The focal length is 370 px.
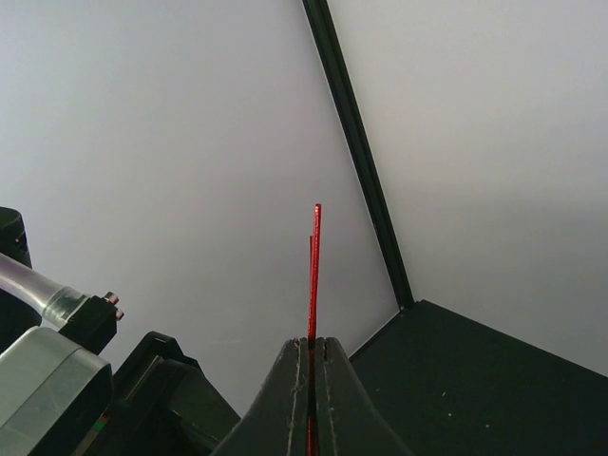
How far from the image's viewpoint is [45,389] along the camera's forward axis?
0.313 feet

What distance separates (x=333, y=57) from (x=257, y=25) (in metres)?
0.148

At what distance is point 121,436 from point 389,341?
743 mm

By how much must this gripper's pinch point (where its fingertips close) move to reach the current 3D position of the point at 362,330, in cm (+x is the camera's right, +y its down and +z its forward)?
(14.5, 20.5, 78.4)

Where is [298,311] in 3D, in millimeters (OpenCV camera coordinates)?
(-3, 168, 765)

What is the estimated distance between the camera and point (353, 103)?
71.2cm

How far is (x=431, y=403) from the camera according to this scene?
25.89 inches

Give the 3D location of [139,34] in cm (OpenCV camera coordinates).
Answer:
(-22.7, -27.4, 51.9)

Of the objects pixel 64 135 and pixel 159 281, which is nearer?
pixel 64 135

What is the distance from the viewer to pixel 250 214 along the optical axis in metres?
0.666

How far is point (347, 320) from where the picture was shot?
33.31 inches

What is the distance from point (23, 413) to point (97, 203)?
0.499 meters

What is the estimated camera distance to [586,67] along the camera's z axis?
400 mm

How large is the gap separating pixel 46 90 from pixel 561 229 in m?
0.721

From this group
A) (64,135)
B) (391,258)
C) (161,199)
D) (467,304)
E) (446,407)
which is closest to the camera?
(64,135)

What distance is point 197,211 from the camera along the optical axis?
24.10 inches

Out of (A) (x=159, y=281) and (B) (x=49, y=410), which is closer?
(B) (x=49, y=410)

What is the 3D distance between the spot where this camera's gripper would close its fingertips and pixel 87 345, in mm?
67

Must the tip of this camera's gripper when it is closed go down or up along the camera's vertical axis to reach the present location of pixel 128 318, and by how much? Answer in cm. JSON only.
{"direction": "down", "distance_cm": 10.8}

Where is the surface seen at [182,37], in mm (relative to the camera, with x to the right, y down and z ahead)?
(-175, -286, 550)

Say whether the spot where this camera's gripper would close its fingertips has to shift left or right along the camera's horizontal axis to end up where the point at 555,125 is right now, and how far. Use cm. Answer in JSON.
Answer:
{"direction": "right", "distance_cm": 31.2}

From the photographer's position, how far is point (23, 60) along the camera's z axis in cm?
45.7

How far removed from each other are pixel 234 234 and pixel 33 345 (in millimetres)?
557

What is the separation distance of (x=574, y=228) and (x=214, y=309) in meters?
0.570

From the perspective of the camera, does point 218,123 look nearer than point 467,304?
Yes

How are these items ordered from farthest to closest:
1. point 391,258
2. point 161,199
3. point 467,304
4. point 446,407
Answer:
point 391,258
point 467,304
point 446,407
point 161,199

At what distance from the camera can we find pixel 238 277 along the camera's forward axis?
2.221 feet
